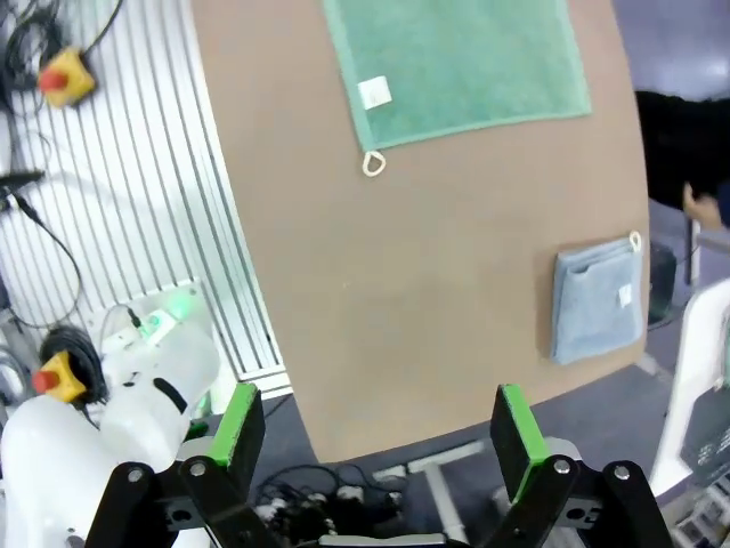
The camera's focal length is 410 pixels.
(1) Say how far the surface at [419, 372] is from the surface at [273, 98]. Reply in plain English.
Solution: Estimated: 40.5 centimeters.
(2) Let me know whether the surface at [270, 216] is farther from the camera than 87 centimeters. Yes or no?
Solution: no
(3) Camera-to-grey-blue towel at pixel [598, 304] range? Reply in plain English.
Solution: I'd say 55.5 centimeters.
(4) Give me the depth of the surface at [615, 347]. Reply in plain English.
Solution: Roughly 58.0 centimeters.
